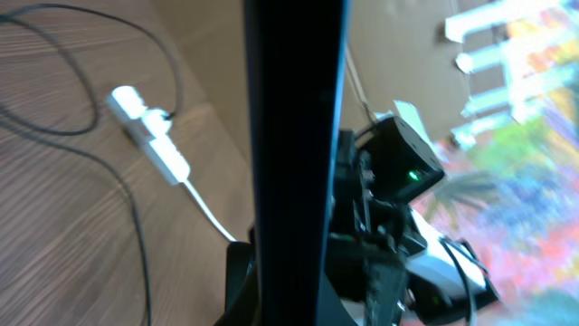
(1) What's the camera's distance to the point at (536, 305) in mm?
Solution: 1304 mm.
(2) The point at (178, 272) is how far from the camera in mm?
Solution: 526 mm.
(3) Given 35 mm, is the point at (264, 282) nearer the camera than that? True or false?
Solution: False.
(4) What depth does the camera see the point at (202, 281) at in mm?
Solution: 575 mm.
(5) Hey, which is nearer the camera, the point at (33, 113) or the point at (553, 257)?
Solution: The point at (33, 113).
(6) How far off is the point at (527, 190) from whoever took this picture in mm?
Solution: 1038 mm.
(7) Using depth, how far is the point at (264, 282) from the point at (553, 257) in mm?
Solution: 1565 mm.
